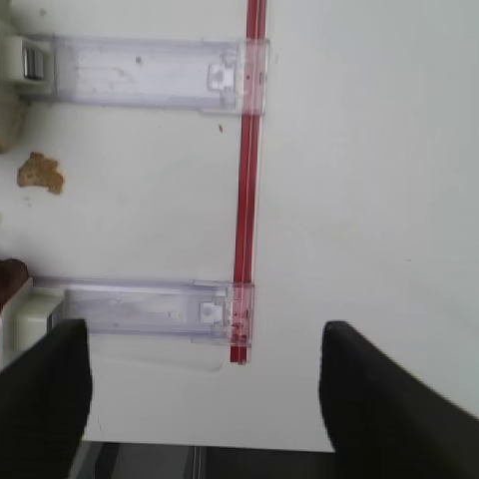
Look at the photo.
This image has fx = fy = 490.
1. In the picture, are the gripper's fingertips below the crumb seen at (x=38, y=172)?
Yes
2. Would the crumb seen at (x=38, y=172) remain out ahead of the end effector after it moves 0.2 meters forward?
No
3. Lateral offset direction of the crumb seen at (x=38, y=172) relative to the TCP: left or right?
left
